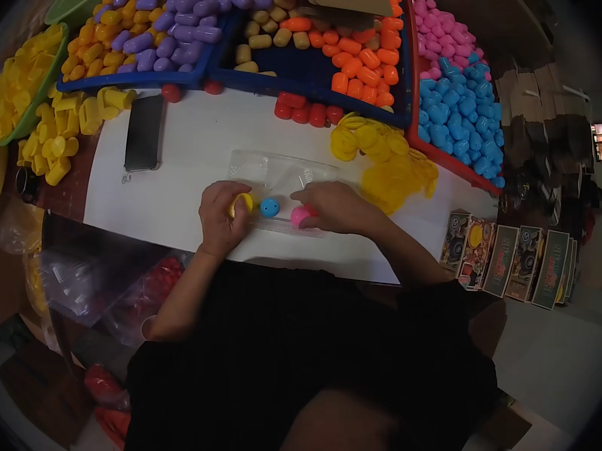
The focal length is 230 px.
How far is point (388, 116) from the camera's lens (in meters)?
0.38

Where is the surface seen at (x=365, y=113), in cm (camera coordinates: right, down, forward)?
(11.9, -20.5, 37.6)

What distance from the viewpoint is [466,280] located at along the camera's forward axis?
0.45 meters

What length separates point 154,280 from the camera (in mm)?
907

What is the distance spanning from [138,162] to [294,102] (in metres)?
0.30

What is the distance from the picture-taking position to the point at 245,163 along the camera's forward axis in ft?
1.24

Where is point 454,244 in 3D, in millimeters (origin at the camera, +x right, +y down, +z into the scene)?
(370, 45, 466)

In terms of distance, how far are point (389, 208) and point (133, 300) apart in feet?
3.66

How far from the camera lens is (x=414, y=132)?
37.7cm

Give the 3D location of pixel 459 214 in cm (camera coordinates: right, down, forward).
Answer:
(38.1, -2.5, 46.2)

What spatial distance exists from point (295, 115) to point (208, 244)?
10.54 inches

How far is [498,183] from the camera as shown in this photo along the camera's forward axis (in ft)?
1.43

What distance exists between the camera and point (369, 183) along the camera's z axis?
429 mm

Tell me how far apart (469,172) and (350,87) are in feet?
1.09

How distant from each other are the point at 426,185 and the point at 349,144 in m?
0.21

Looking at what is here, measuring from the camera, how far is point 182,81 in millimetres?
303

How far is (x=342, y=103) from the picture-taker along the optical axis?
372mm
